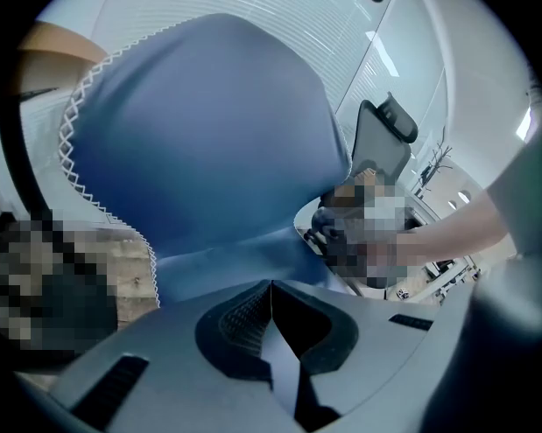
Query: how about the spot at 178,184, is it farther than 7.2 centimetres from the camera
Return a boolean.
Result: True
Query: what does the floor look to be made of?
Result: it looks like wood or a wood-look material.
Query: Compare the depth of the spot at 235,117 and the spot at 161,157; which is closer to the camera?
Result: spot at 161,157
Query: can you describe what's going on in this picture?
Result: it's a wide, fisheye-style view of a bright indoor room, with a big blue chair right in front of a gripper. a dark office chair stands further back, and someone's arm reaches in from the right. a couple of areas have been pixelated out.
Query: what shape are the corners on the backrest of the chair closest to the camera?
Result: rounded, with soft curves
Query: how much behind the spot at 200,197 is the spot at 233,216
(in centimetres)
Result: 6.3
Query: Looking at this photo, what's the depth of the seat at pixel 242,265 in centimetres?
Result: 25.2
